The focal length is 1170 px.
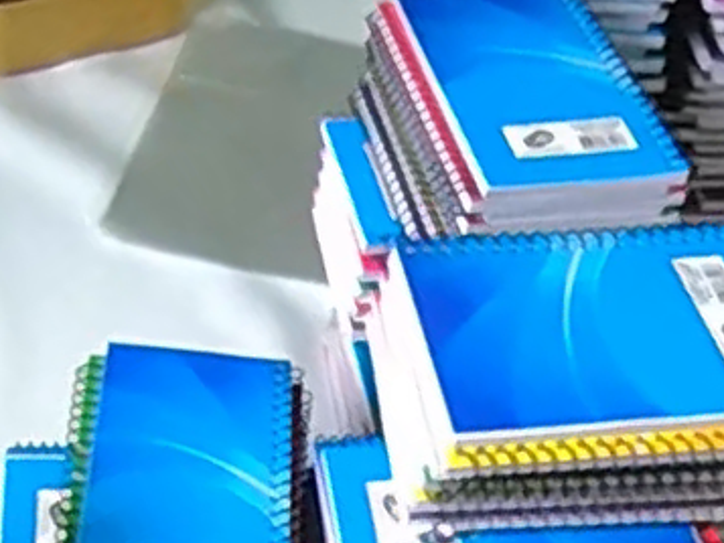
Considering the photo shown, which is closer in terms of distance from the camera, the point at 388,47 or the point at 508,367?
the point at 508,367

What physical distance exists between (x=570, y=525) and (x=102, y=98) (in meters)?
0.56

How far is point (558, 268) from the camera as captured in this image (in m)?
0.42

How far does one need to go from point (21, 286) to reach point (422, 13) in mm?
362

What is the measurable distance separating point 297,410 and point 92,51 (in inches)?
18.85

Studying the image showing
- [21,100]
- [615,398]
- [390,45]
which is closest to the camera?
[615,398]

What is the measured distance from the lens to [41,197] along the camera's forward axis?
2.543ft

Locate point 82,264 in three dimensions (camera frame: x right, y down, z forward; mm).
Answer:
(-186, -5, 755)

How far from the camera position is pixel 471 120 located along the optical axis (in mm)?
464

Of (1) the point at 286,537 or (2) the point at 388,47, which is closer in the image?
(1) the point at 286,537

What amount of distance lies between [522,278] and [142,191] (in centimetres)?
44.2

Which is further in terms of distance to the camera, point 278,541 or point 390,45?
point 390,45

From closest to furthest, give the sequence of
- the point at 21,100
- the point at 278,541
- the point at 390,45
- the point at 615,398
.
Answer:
the point at 615,398 < the point at 278,541 < the point at 390,45 < the point at 21,100

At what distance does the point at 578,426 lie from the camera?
0.37 meters

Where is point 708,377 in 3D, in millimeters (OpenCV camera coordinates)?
(109, 34, 395)

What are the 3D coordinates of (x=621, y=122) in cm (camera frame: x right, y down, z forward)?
(9.9, -5.9, 47.2)

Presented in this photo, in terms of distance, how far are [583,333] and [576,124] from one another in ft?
0.34

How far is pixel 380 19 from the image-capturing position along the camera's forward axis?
516 mm

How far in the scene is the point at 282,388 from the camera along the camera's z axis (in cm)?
50.2

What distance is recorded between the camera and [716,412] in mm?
386

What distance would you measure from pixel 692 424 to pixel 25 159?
0.55 meters

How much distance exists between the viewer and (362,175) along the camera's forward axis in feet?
1.78

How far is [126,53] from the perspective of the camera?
897mm
